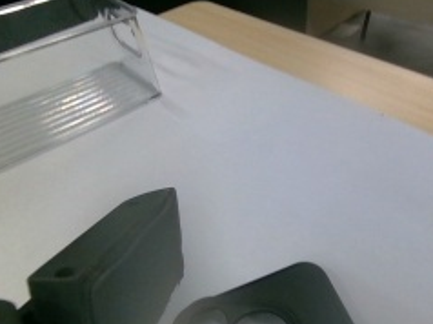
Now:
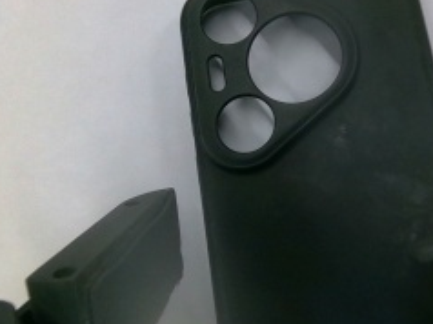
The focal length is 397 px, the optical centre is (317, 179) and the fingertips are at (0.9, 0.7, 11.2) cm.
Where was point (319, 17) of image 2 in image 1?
[269, 311]
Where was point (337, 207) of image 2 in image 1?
out of view
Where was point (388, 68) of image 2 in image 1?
out of view
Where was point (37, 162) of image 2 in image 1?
out of view
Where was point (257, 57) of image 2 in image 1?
out of view
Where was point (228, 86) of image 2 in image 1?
out of view
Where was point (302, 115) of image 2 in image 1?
out of view
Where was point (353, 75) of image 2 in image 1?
out of view
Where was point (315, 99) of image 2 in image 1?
out of view
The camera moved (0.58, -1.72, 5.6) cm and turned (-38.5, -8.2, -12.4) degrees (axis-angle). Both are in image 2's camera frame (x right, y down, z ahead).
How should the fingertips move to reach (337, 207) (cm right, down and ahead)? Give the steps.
Same point in image 1: out of view, so can't triangulate
Estimated depth: about 11.4 cm
Right of the camera = (x - centre x) * depth / focal length = (337 - 317) * 11.4 / 397 = 0.6 cm
Down from the camera = (y - centre y) * depth / focal length = (207 - 179) * 11.4 / 397 = 0.8 cm
From the fingertips = (right, down, depth) - fingertips = (0.6, 0.8, 11.4) - (0.9, 0.7, 11.2) = (-0.3, 0.1, 0.2) cm
Between the fingers? yes
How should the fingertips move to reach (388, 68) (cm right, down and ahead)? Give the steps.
Same point in image 1: out of view, so can't triangulate
Estimated depth: about 11.8 cm
Right of the camera = (x - centre x) * depth / focal length = (388 - 317) * 11.8 / 397 = 2.1 cm
Down from the camera = (y - centre y) * depth / focal length = (68 - 179) * 11.8 / 397 = -3.3 cm
From the fingertips = (right, down, depth) - fingertips = (2.1, -3.3, 11.8) - (0.9, 0.7, 11.2) = (1.2, -4.0, 0.6) cm
Between the fingers? no
